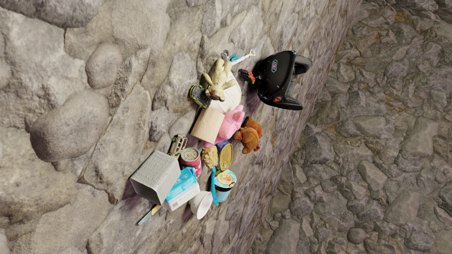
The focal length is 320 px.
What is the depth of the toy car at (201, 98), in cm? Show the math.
Edges: (190, 87), (209, 104)
Physical span ≈ 8.0 cm
Span in the image = √((209 − 190)² + (104 − 87)²) = 25 px
Distance from the camera = focal length × physical span / span in the image = 320 × 8.0 / 25 = 102.4 cm
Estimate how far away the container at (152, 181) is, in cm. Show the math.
Edges: (168, 154), (142, 197)
Physical span ≈ 13.8 cm
Span in the image = √((168 − 142)² + (197 − 154)²) = 50 px
Distance from the camera = focal length × physical span / span in the image = 320 × 13.8 / 50 = 88.3 cm
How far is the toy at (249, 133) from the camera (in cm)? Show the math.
Edges: (261, 126), (242, 152)
Physical span ≈ 14.4 cm
Span in the image = √((261 − 242)² + (152 − 126)²) = 32 px
Distance from the camera = focal length × physical span / span in the image = 320 × 14.4 / 32 = 144.0 cm
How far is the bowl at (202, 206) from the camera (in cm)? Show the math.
Edges: (191, 211), (211, 194)
Physical span ≈ 10.4 cm
Span in the image = √((211 − 191)² + (211 − 194)²) = 26 px
Distance from the camera = focal length × physical span / span in the image = 320 × 10.4 / 26 = 128.0 cm
